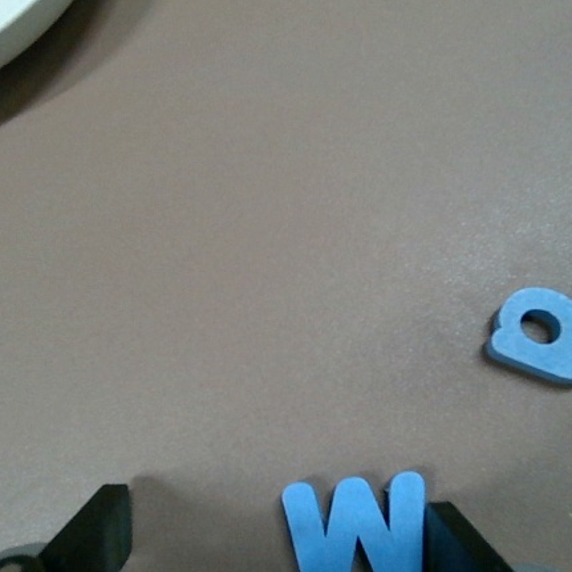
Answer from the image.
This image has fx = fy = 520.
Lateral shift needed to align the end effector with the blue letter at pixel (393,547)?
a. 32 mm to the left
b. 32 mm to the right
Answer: b
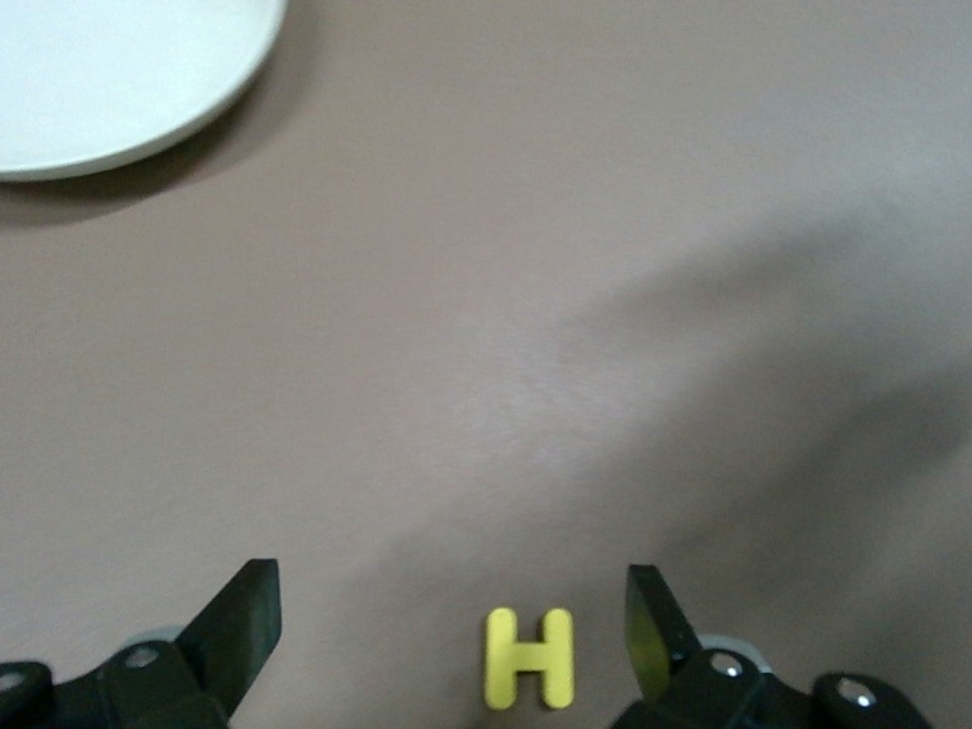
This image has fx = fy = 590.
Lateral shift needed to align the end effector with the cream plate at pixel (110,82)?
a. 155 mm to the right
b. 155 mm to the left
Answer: b
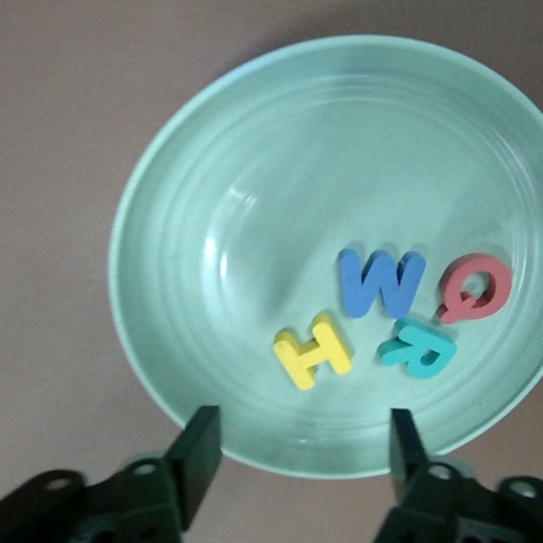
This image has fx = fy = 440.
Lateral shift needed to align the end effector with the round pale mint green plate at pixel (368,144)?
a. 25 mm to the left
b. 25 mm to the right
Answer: b
